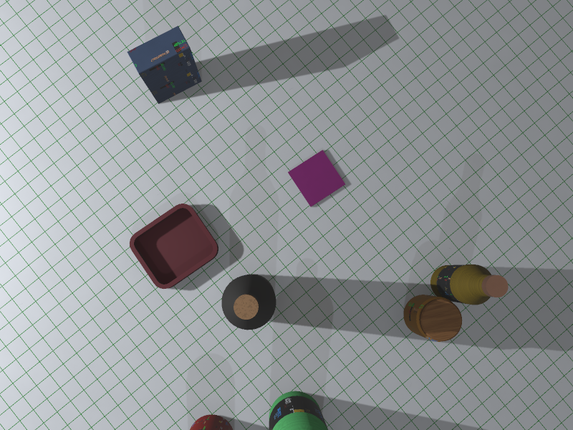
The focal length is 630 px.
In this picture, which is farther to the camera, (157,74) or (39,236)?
(39,236)

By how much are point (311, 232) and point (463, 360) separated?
13.19 inches

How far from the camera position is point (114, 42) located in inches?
42.94

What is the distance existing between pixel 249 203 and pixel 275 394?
1.056 feet

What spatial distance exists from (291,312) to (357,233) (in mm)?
176

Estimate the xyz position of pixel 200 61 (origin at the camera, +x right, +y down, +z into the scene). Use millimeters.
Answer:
(-150, -266, 1092)

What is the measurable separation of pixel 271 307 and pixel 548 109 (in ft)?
2.037

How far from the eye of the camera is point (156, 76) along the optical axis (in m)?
0.960

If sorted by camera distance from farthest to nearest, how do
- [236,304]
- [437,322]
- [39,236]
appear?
[39,236] > [437,322] > [236,304]

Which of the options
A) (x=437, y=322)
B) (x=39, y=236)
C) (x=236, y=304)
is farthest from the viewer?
(x=39, y=236)

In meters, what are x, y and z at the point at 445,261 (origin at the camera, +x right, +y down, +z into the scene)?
(0.272, 0.079, 1.075)

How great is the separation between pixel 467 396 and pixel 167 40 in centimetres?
74.9

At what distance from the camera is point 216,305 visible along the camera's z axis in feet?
3.467

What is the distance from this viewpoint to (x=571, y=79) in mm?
1110

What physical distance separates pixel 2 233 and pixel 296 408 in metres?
0.570

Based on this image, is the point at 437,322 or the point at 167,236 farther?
the point at 167,236

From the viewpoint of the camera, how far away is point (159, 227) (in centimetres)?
106.2

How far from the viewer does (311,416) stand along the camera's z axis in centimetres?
87.6

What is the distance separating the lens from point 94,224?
1062 millimetres

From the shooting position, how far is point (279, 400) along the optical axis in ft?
3.322

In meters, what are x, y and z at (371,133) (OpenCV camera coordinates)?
(0.147, -0.141, 1.090)

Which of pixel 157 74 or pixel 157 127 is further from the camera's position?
pixel 157 127

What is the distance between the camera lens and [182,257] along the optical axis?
1059 mm
